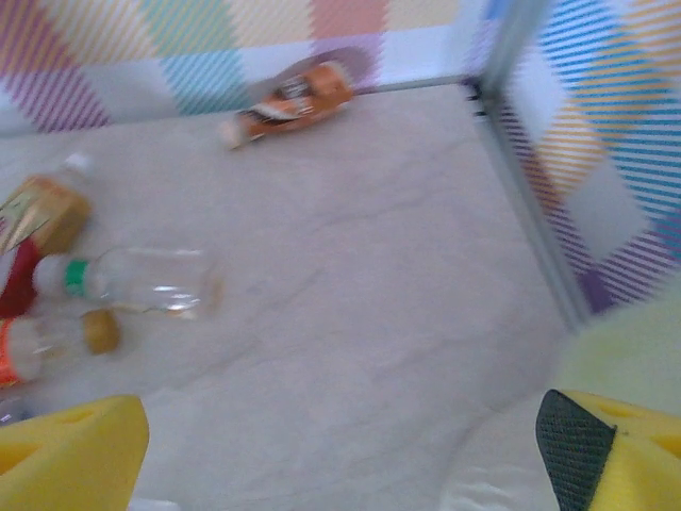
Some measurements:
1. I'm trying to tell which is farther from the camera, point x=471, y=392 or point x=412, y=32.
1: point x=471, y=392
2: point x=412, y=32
2
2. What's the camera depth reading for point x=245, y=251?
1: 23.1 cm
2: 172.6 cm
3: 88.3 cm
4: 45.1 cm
4
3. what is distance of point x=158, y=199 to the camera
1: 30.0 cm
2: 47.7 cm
2
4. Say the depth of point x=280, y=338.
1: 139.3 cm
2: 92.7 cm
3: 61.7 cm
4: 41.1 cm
4
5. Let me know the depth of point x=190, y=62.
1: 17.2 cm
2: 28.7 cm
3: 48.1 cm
3
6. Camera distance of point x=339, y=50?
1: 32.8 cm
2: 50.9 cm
2
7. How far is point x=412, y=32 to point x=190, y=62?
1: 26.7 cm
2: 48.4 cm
1
